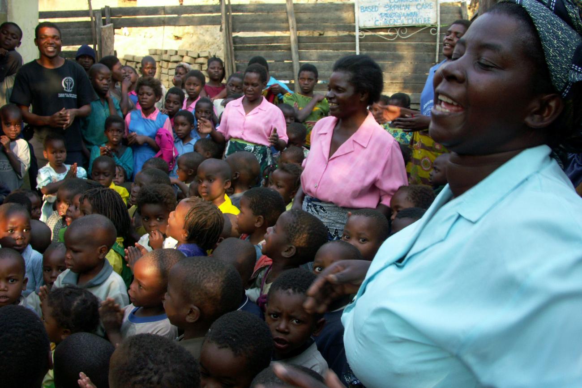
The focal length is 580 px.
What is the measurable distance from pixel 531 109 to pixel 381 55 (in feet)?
34.0

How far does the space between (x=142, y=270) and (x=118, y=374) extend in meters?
1.20

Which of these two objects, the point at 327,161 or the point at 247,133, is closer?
the point at 327,161

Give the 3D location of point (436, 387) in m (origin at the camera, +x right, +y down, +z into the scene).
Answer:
(0.29, 0.38, 1.15)

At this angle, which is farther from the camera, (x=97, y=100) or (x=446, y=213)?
(x=97, y=100)

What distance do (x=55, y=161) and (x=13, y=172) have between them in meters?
0.42

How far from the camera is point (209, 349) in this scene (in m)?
2.31

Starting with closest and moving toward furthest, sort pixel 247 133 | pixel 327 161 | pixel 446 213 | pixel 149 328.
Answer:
pixel 446 213 < pixel 149 328 < pixel 327 161 < pixel 247 133

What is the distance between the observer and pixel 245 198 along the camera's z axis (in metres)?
4.14

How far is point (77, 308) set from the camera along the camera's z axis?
9.55 ft

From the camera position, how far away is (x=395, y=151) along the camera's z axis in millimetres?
3666

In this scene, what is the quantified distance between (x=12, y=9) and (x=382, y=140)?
19.7 ft

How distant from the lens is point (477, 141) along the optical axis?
1.25 meters

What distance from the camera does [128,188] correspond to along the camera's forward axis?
6.11 m

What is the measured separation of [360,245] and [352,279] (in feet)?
6.03

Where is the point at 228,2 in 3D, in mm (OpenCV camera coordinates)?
(-1216, -3723, 11312)

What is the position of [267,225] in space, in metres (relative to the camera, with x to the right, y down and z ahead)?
(-0.17, 0.23, 4.18)

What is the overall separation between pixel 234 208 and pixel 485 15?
12.5 ft

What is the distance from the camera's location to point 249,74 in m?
6.32

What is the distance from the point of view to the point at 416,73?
11109 mm

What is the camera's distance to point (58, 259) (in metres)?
3.81

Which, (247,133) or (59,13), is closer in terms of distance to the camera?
(247,133)

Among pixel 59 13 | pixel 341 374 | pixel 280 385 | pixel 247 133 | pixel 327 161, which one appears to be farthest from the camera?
pixel 59 13
